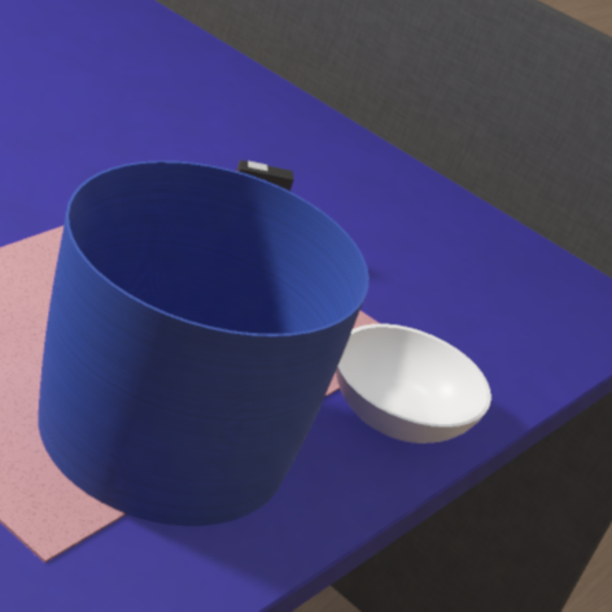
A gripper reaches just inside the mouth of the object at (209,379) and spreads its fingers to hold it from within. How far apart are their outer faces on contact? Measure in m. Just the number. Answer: 0.200
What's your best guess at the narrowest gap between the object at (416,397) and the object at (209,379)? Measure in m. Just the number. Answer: 0.042
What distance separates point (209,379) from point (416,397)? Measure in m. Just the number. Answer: 0.311
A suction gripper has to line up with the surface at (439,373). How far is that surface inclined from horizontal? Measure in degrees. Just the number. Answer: 55
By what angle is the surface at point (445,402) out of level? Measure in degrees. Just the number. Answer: 40
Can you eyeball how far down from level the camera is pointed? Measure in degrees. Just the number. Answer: 32
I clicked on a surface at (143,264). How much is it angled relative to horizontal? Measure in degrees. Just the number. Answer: 87
